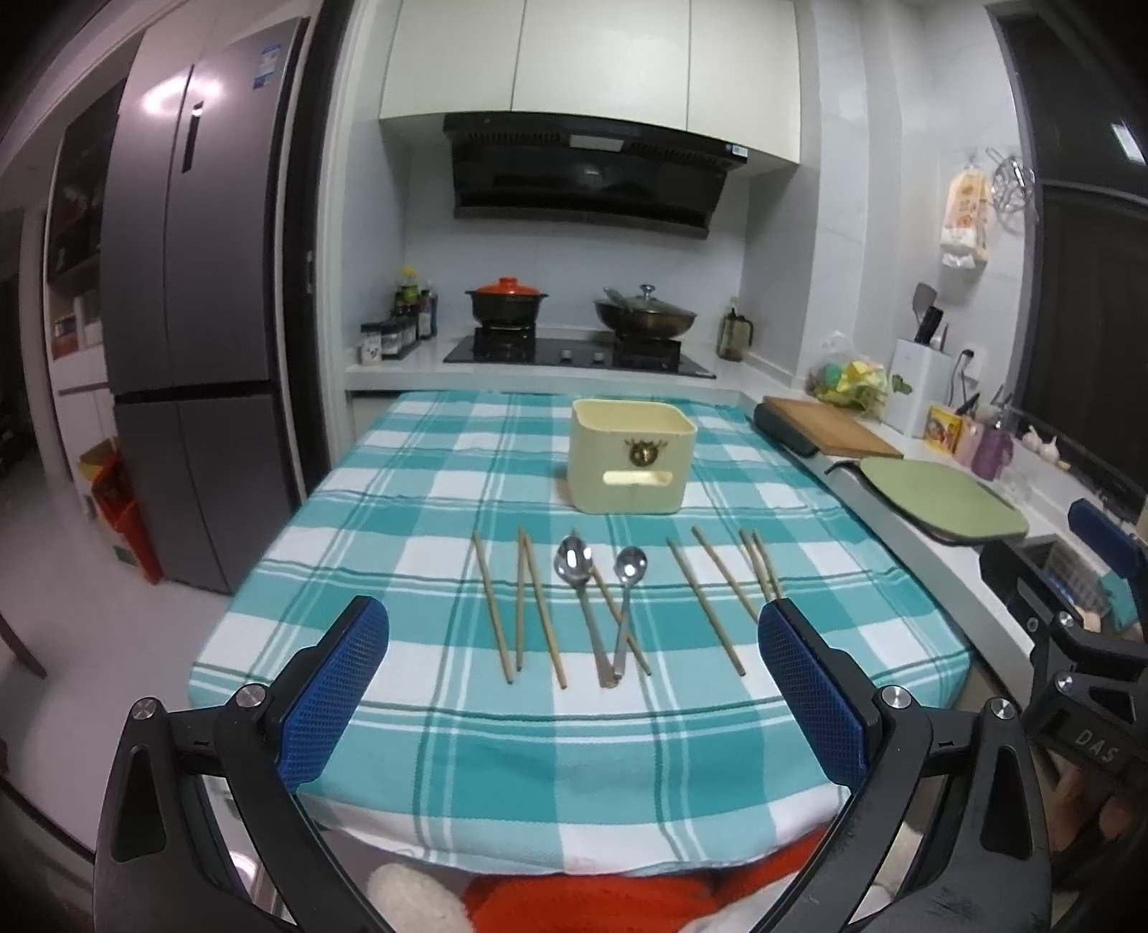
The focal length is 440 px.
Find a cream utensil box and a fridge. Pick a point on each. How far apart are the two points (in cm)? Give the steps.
Cream utensil box: pixel (631, 451), depth ≈ 56.4 cm
Fridge: pixel (197, 380), depth ≈ 89.6 cm
Gap in the image plane ≈ 114.9 cm
Depth gap = 89.6 − 56.4 = 33.2 cm
Distance = √(gap in the image plane² + depth gap²) = √(114.9² + 33.2²) = 119.6 cm
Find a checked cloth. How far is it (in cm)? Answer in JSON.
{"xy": [687, 766], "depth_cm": 27.3}
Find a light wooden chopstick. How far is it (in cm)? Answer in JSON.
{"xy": [679, 555], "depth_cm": 52.7}
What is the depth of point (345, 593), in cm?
41.3
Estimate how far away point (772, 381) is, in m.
1.25
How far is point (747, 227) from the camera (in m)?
1.38
